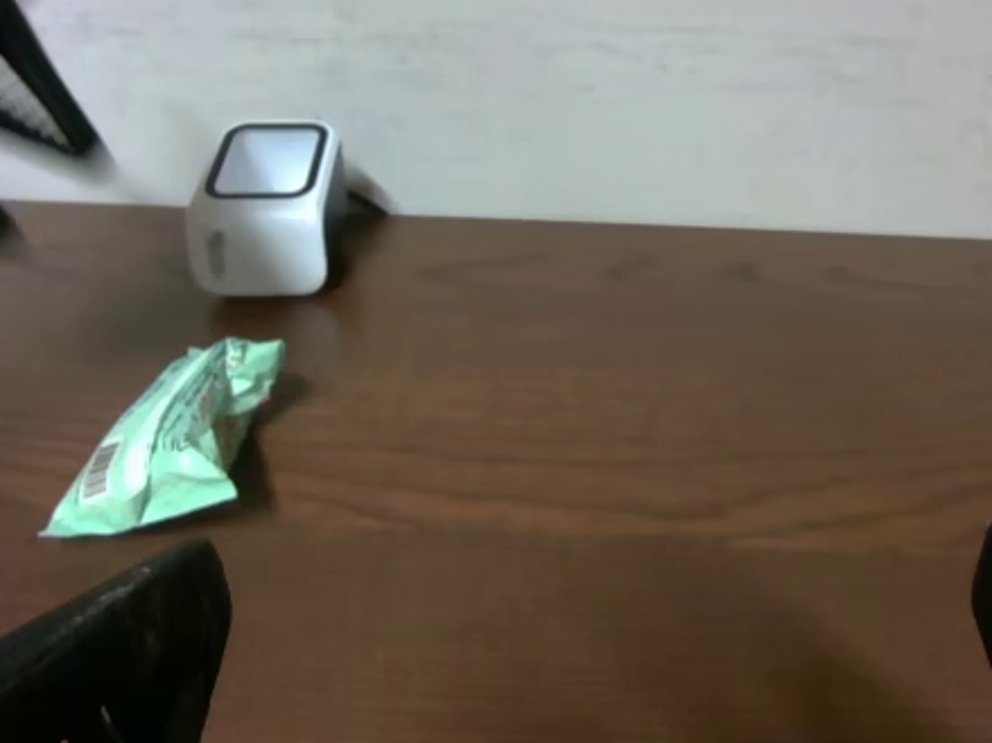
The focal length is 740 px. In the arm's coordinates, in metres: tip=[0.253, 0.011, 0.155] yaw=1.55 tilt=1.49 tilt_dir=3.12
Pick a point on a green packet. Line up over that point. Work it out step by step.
Green packet: pixel (154, 473)
Going straight down, the gripper lands: below the picture
Offset right in the picture ~ -0.177 m
Offset up in the picture ~ 0.164 m
Picture right, in the arm's axes = (cos(yaw), sin(yaw)) = (cos(1.55), sin(1.55)) = (0.021, 1.000)
Picture up, in the arm's axes = (-sin(yaw), cos(yaw)) = (-1.000, 0.021)
Move = offset right * picture right + offset up * picture up = -0.177 * (0.021, 1.000) + 0.164 * (-1.000, 0.021) = (-0.168, -0.174) m
Goal = tip + move = (0.253, 0.011) + (-0.168, -0.174) = (0.085, -0.163) m
Length of the move = sqrt((-0.168)**2 + (-0.174)**2) = 0.242 m
Already lined up (within 0.02 m)? 0.242 >= 0.02, so no
